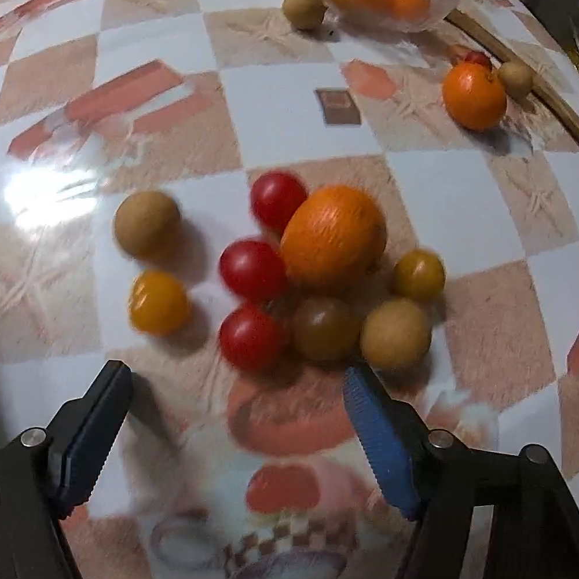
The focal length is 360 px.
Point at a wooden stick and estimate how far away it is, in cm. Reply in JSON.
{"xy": [470, 26], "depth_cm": 18.3}
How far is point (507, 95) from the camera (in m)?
0.171
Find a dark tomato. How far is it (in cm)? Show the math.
Pixel: (277, 194)
Edge pixels: (258, 220), (291, 174)
Size in pixels = sqrt((291 - 258)**2 + (220 - 174)**2) = 57 px
Physical size ~ 2.0 cm
Depth = focal length * physical size / size in pixels = 360 * 2.0 / 57 = 12.6 cm
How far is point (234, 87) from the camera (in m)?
0.160
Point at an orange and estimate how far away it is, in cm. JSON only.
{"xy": [335, 238], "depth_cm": 10.1}
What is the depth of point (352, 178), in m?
0.146
